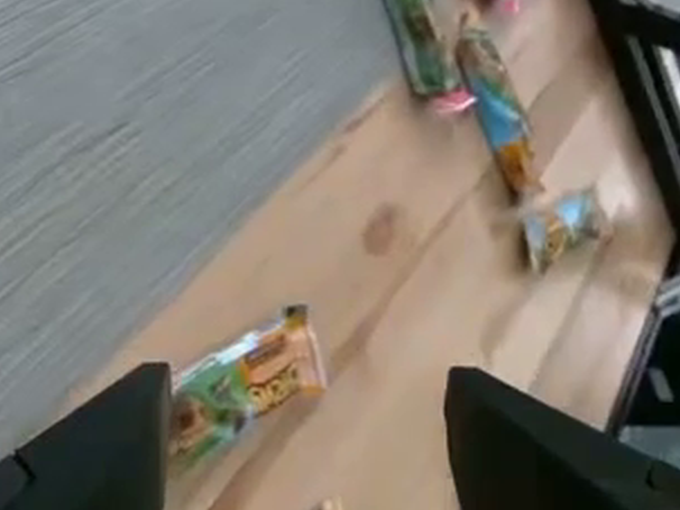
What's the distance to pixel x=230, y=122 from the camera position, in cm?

It's about 31.6 cm away.

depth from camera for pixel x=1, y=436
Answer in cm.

Somewhere near 21.8 cm.

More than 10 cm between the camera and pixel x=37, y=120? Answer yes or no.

Yes

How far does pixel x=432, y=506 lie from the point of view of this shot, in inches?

It's 15.1 in away.

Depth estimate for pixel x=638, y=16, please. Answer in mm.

It's about 666 mm away.

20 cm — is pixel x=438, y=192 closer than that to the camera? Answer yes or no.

No

